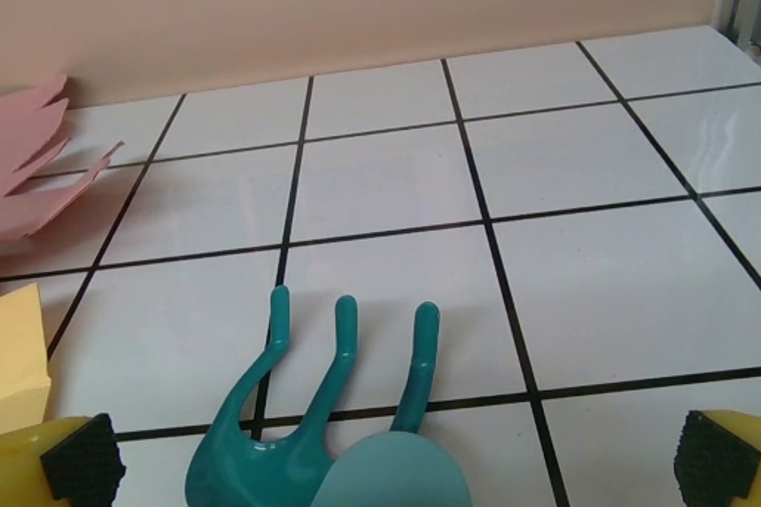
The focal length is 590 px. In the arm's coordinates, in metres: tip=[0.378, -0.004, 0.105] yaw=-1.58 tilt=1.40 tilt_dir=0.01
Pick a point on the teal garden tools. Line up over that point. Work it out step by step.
Teal garden tools: pixel (311, 454)
Where the gripper would land: below the picture
Gap right in the picture: about -0.038 m
Gap up in the picture: about 0.057 m
Picture right, in the arm's axes = (cos(yaw), sin(yaw)) = (cos(-1.58), sin(-1.58)) = (-0.009, -1.000)
Picture up, in the arm's axes = (-sin(yaw), cos(yaw)) = (1.000, -0.009)
Move = gap right * picture right + gap up * picture up = -0.038 * (-0.009, -1.000) + 0.057 * (1.000, -0.009) = (0.057, 0.037) m
New position = tip + move = (0.378, -0.004) + (0.057, 0.037) = (0.435, 0.033) m
Length of the move = sqrt(0.057^2 + 0.037^2) = 0.068 m
Lined up before moving (within 0.02 m)? 0.068 >= 0.02, so no
